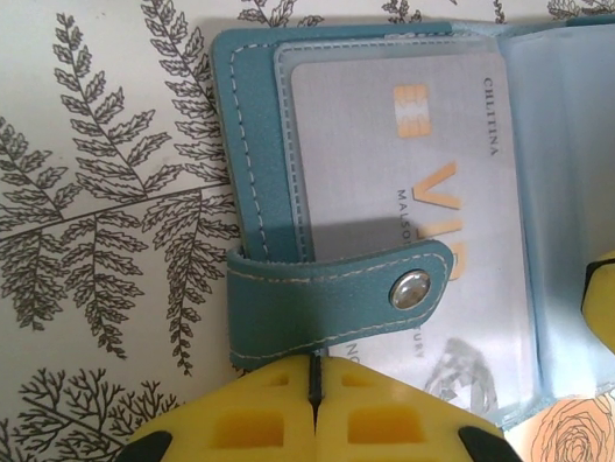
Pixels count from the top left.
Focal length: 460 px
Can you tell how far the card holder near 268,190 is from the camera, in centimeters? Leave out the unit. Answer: 8.9
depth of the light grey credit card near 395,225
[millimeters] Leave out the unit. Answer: 98
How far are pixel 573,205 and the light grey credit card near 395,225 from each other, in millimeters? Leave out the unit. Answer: 54
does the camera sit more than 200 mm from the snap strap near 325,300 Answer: Nope
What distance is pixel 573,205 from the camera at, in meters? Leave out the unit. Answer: 0.117
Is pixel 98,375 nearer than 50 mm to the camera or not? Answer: Nope
